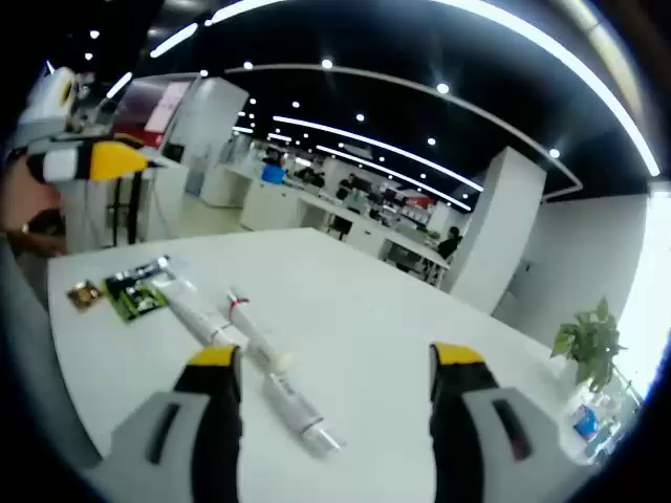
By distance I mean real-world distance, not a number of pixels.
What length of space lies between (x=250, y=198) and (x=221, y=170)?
88.2 centimetres

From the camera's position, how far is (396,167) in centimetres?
468.3

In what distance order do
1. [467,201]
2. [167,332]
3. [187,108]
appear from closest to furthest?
[167,332]
[187,108]
[467,201]

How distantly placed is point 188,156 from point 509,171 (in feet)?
17.147

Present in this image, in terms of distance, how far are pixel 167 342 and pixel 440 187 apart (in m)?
5.278

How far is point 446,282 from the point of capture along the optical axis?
2.668 metres

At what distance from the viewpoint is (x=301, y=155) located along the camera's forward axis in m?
4.871

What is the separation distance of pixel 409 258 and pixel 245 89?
4.926 metres

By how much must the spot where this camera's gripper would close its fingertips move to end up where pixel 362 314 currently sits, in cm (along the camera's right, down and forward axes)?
(5.1, 9.8, 37.8)

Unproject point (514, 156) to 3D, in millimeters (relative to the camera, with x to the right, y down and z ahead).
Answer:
(2235, -1176, 1880)

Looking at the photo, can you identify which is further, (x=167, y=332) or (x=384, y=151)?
(x=384, y=151)

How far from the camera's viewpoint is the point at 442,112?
260.1cm

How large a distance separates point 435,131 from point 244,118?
466.0 cm

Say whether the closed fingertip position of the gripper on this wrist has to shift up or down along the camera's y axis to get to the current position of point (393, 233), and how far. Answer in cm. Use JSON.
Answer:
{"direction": "up", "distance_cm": 28.9}

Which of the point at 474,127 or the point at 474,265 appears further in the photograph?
the point at 474,127

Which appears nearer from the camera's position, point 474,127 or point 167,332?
point 167,332

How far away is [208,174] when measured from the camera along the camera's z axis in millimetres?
3185

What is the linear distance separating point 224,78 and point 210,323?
5308 millimetres

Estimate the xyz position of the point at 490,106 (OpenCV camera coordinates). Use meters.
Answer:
(1.856, -1.737, 1.714)

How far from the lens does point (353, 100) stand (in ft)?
11.267

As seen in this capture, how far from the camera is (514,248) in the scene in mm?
2024

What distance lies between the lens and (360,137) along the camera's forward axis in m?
4.505

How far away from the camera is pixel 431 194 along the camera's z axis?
15.172 feet

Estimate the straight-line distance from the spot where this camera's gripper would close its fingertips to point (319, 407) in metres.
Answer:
0.176

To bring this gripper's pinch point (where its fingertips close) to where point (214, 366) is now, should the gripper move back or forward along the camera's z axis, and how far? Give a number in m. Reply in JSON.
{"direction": "back", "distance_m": 0.056}

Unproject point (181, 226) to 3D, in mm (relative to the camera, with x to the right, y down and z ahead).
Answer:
(-1845, -282, 2153)

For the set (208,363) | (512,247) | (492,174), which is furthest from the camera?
(492,174)
